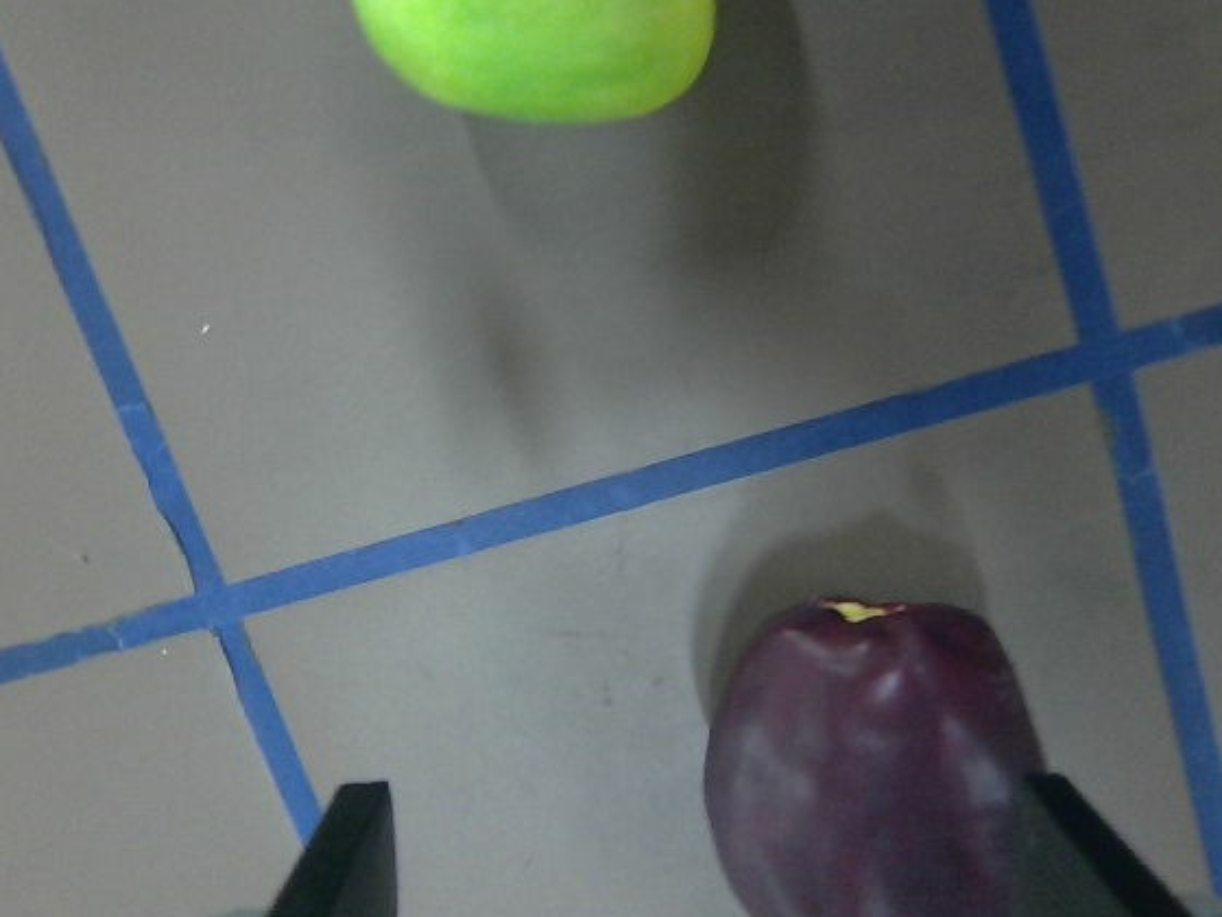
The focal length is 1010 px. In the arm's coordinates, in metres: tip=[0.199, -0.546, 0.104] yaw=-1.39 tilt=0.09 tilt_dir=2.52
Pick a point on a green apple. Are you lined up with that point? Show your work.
Green apple: at (546, 16)
Spot straight below the gripper: (694, 586)
Offset right in the image ≈ -0.024 m
Offset up in the image ≈ 0.125 m
Image right, in the arm's axes = (cos(yaw), sin(yaw)) = (cos(-1.39), sin(-1.39)) = (0.180, -0.984)
Image up, in the arm's axes = (-sin(yaw), cos(yaw)) = (0.984, 0.180)
Move = offset right × image right + offset up × image up = -0.024 × (0.180, -0.984) + 0.125 × (0.984, 0.180) = (0.119, 0.046) m
Goal = tip + move = (0.199, -0.546) + (0.119, 0.046) = (0.318, -0.500) m
Length of the move = √(0.119² + 0.046²) = 0.128 m
Lined up (within 0.02 m)? 0.128 ≥ 0.02, so no
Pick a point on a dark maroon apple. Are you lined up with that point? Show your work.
Dark maroon apple: at (876, 749)
Spot straight below the gripper: (694, 586)
Offset right in the image ≈ 0.037 m
Offset up in the image ≈ -0.015 m
Image right, in the arm's axes = (cos(yaw), sin(yaw)) = (cos(-1.39), sin(-1.39)) = (0.180, -0.984)
Image up, in the arm's axes = (-sin(yaw), cos(yaw)) = (0.984, 0.180)
Move = offset right × image right + offset up × image up = 0.037 × (0.180, -0.984) + (-0.015) × (0.984, 0.180) = (-0.008, -0.039) m
Goal = tip + move = (0.199, -0.546) + (-0.008, -0.039) = (0.191, -0.585) m
Length of the move = √((-0.008)² + (-0.039)²) = 0.040 m
Lined up (within 0.02 m)? 0.040 ≥ 0.02, so no
